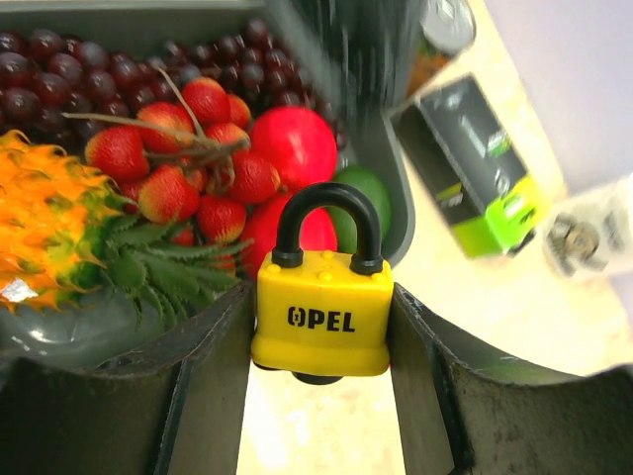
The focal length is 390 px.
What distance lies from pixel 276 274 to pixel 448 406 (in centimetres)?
6.8

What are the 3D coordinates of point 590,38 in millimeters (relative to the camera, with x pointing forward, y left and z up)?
(465, -323, 249)

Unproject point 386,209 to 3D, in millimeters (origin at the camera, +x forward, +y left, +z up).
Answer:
(342, -54, 30)

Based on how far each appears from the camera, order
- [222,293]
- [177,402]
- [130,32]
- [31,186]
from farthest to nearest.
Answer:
[130,32] > [222,293] > [31,186] > [177,402]

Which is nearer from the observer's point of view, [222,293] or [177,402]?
[177,402]

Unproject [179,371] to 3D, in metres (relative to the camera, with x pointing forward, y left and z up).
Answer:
(0.070, 0.026, -0.023)

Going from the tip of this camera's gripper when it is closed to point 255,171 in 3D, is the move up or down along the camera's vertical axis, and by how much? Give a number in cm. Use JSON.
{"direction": "up", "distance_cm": 6.7}

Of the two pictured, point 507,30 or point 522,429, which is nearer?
point 522,429

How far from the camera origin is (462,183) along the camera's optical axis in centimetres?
39.6

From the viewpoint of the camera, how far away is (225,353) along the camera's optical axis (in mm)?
99

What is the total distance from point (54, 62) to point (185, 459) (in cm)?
28.8

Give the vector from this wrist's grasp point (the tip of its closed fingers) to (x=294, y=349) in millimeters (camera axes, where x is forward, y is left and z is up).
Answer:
(-20, 9, -17)

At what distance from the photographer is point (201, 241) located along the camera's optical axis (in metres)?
0.301

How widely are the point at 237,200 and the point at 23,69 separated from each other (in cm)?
15.3

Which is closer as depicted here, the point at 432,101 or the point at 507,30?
the point at 432,101

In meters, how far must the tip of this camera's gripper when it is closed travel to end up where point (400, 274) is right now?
0.268

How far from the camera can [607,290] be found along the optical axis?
534mm

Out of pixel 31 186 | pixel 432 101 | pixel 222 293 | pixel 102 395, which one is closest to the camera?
pixel 102 395

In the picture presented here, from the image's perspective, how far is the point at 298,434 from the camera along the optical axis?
1.090 ft

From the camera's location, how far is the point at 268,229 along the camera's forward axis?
28.5cm

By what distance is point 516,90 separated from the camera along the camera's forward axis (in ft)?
1.772

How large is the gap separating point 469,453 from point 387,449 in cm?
33.5

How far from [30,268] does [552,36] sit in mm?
609

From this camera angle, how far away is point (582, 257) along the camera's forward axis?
45.3cm

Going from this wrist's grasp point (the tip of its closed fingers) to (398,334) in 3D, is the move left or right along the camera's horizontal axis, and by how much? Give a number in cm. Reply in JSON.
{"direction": "right", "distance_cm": 2.4}

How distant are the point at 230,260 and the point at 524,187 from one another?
0.334 m

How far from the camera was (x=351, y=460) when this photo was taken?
0.346 m
